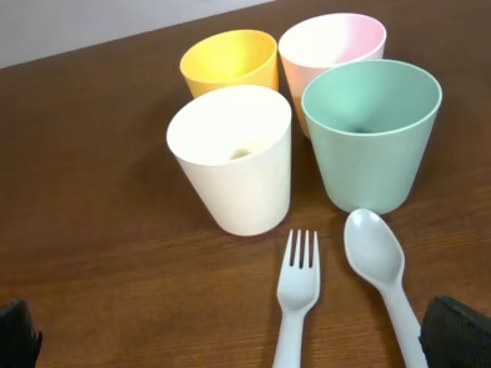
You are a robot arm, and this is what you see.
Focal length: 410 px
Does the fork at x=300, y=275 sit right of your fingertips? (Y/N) Y.
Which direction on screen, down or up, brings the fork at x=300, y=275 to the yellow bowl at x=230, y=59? up
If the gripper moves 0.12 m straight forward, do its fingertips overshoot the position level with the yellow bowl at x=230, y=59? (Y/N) N.
